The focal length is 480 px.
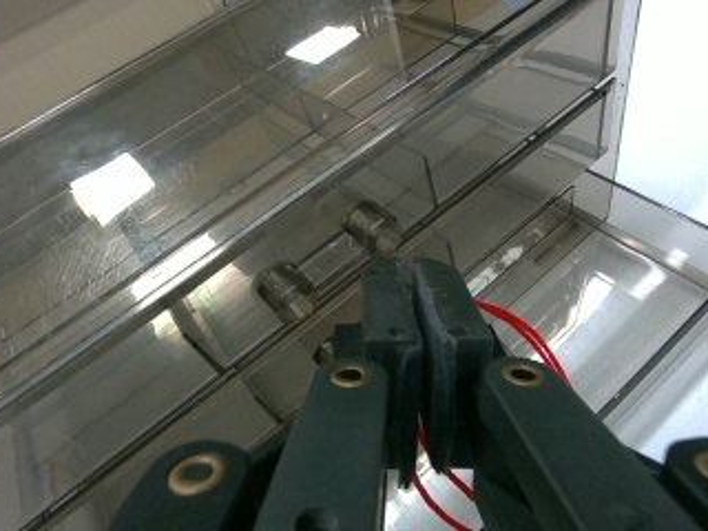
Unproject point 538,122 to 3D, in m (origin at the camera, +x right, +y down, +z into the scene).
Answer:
(0.055, -0.043, 0.142)

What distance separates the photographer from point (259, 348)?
0.397 feet

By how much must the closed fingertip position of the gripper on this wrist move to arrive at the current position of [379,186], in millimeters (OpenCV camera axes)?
(-7, -26, 3)

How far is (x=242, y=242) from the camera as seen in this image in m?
0.099

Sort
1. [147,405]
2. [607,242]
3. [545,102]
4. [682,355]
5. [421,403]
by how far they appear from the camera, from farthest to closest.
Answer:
[607,242], [682,355], [545,102], [147,405], [421,403]

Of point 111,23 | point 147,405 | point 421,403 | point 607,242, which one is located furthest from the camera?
point 111,23

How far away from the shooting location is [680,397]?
5.94 inches

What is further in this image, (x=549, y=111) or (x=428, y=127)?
(x=549, y=111)

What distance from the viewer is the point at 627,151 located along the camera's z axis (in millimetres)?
228

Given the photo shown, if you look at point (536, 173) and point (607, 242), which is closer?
point (536, 173)

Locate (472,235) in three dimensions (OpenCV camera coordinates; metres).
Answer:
(0.038, -0.009, 0.152)

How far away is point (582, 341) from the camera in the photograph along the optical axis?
0.171 m

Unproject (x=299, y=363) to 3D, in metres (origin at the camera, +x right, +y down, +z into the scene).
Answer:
(-0.015, 0.027, 0.133)

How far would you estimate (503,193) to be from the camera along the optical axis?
0.150m

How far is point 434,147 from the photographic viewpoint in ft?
0.395

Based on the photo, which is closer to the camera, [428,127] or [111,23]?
[428,127]

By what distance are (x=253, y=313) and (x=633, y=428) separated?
0.409ft

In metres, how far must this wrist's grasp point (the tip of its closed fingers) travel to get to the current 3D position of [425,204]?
0.030

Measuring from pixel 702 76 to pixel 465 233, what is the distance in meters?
0.199

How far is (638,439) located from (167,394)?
139mm

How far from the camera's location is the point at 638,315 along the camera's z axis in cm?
17.2

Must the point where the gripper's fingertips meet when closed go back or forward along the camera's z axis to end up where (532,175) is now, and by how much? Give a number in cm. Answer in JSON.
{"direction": "forward", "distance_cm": 4.1}

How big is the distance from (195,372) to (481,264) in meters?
0.111

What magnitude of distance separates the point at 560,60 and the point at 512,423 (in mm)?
113

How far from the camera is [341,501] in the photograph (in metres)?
0.049

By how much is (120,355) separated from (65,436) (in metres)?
0.022

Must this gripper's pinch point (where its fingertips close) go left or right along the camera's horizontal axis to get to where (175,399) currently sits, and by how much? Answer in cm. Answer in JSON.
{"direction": "left", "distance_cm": 5.5}
